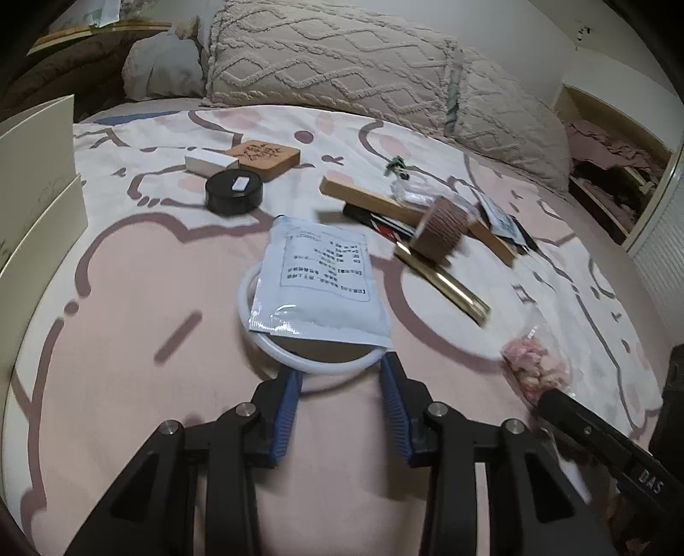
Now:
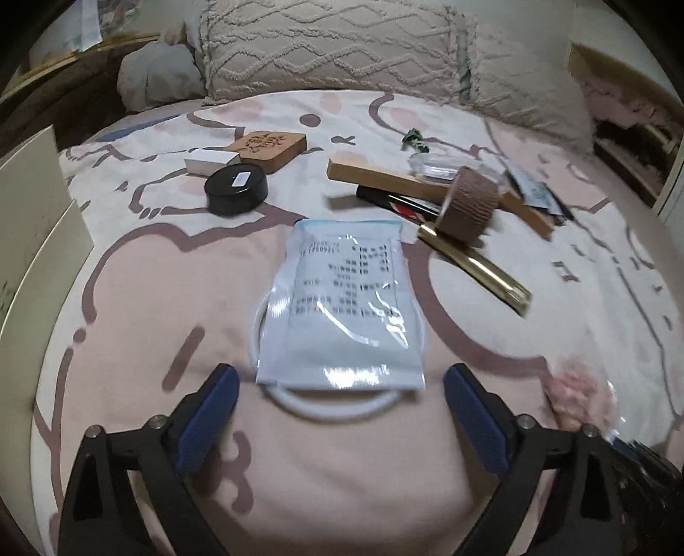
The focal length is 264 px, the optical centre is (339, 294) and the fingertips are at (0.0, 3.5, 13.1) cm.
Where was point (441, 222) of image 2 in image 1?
[415, 242]
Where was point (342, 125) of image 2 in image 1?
[333, 145]
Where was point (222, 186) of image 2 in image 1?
[222, 187]
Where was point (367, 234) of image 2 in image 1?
[343, 236]
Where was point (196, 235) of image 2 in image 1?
[194, 229]
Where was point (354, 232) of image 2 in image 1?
[332, 233]
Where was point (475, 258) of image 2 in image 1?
[442, 274]
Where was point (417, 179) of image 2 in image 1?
[397, 202]
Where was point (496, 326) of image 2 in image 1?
[457, 329]
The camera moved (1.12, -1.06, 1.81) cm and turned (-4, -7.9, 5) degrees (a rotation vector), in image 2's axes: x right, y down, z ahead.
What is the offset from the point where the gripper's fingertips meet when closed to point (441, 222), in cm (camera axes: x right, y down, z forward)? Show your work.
Match in image 1: (415, 242)
Lens distortion: too large to triangulate
Estimated depth ≈ 13.8 cm
Right of the camera ≈ 5.8 cm
Down from the camera ≈ -4.1 cm
From the fingertips = (right, down, depth) - fingertips = (5.8, -4.1, 13.8) - (0.0, 3.5, 13.1) = (5.8, -7.6, 0.7) cm
Between the fingers? no
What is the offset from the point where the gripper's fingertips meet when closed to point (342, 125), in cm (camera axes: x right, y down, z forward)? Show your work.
Match in image 1: (333, 145)
Lens distortion: too large to triangulate
Estimated depth ≈ 26.1 cm
Right of the camera ≈ 0.4 cm
Down from the camera ≈ -19.7 cm
From the fingertips = (right, down, depth) - fingertips = (0.4, -19.7, 26.1) - (0.0, 3.5, 13.1) = (0.4, -23.2, 13.0) cm
Between the fingers? no
